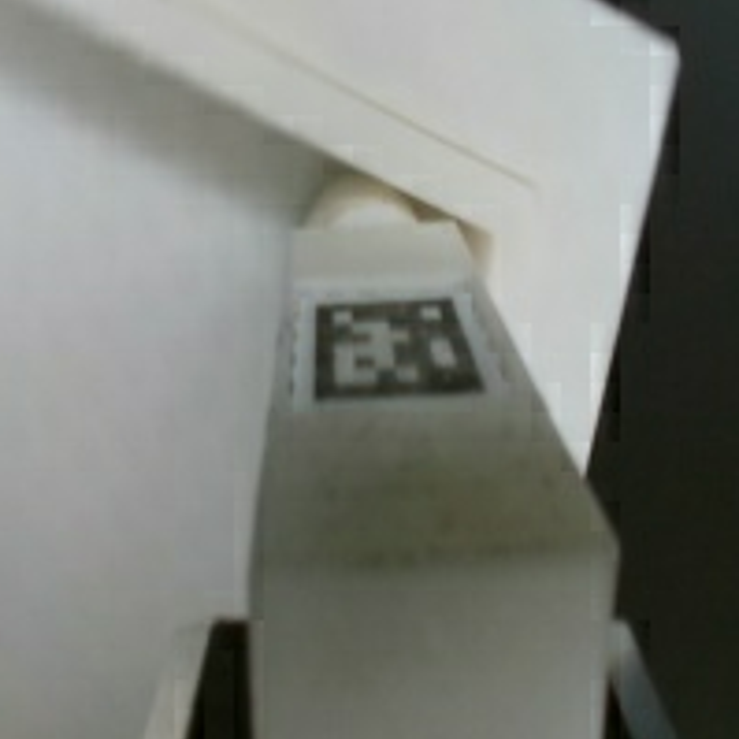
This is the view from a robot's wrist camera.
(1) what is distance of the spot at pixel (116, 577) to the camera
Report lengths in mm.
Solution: 143
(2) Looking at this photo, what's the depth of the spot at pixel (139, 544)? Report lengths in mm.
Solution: 141
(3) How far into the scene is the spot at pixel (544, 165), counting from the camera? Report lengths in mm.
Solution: 105
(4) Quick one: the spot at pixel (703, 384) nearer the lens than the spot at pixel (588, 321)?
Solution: No.
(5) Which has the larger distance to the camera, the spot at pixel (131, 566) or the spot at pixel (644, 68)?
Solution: spot at pixel (131, 566)
